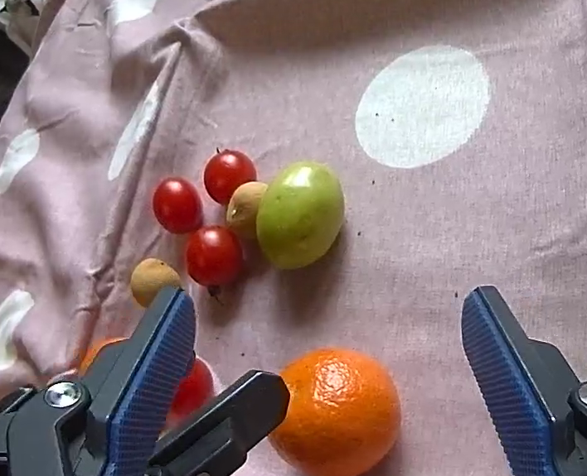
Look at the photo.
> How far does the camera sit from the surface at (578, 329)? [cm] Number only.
14.8
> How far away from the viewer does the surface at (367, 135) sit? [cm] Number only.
23.7
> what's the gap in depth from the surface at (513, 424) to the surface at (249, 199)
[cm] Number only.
14.6
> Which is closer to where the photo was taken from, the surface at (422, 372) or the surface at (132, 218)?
surface at (422, 372)
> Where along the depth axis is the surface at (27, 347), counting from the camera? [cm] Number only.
27.0
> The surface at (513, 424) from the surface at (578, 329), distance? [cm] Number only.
8.5
